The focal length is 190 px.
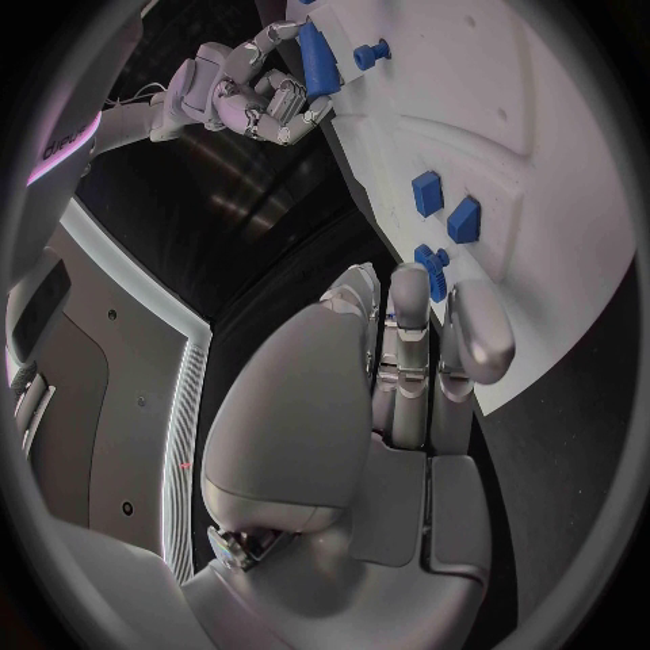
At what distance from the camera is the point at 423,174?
10.3 cm

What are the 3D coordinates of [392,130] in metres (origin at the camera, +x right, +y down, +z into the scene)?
(0.058, -0.137, 0.118)

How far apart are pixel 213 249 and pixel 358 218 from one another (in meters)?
0.93

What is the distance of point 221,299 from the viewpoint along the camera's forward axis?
134.2cm

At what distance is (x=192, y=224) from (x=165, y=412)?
3.503 ft

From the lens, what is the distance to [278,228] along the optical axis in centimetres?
104.3

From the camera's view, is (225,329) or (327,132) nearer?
(327,132)

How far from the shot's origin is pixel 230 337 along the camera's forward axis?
3.940ft

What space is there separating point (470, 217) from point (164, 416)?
1.64 meters

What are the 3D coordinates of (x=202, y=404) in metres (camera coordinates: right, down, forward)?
(-0.942, 0.464, 1.191)

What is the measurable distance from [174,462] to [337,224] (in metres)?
1.72

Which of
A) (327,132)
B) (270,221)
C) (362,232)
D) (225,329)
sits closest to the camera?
(327,132)

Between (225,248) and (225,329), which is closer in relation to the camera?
(225,248)

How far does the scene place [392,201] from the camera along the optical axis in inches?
8.63

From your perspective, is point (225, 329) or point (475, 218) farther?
point (225, 329)

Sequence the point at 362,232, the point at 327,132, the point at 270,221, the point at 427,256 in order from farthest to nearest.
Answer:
the point at 270,221 > the point at 362,232 > the point at 327,132 > the point at 427,256

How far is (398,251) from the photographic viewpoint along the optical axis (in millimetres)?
315

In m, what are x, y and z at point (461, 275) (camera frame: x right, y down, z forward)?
(0.120, -0.038, 0.134)

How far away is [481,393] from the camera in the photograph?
0.550 feet

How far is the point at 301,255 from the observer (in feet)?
3.39

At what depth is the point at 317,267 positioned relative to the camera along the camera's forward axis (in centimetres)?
92.6

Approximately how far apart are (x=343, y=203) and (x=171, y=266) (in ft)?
4.14

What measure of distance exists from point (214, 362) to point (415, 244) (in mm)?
1433
